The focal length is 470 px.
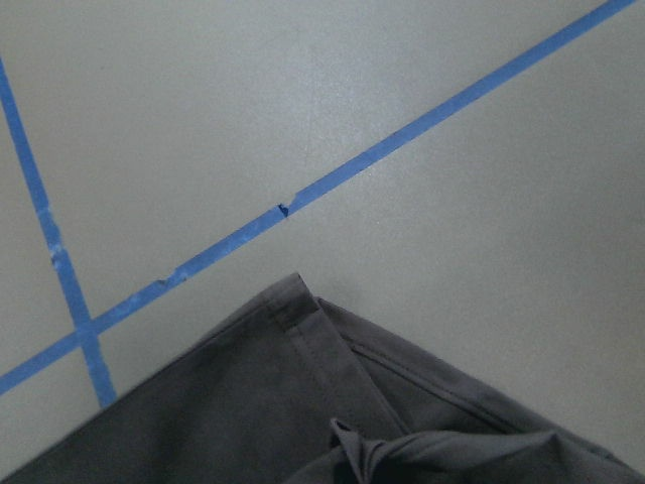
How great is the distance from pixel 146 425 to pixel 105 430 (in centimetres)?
2.1

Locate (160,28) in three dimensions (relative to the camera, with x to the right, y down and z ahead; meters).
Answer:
(-0.122, -0.159, 0.350)

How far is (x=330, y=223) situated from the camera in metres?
0.255

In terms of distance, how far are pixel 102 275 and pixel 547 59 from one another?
0.288 meters

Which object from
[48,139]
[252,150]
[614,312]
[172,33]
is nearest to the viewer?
[614,312]

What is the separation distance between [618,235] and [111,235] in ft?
0.901

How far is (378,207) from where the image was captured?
0.253 meters

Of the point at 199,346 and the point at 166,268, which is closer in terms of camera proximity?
the point at 199,346

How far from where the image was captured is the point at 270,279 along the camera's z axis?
248 millimetres

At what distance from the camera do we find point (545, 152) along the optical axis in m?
0.248

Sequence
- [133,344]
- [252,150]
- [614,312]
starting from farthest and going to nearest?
[252,150] > [133,344] > [614,312]

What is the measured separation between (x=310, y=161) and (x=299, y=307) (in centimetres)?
9.0

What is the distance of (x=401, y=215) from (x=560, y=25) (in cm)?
15.7

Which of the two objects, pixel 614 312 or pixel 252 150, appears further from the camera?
pixel 252 150

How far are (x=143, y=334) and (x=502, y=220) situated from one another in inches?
7.75

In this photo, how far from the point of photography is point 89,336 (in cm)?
25.5

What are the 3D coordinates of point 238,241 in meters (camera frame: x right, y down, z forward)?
(-0.048, 0.001, 0.261)

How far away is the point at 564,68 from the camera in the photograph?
26.8 cm

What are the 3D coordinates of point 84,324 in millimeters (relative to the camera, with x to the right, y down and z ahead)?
(-133, 46, 258)

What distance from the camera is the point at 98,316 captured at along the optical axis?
0.848 ft

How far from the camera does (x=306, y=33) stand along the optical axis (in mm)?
318

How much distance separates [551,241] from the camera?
228 millimetres
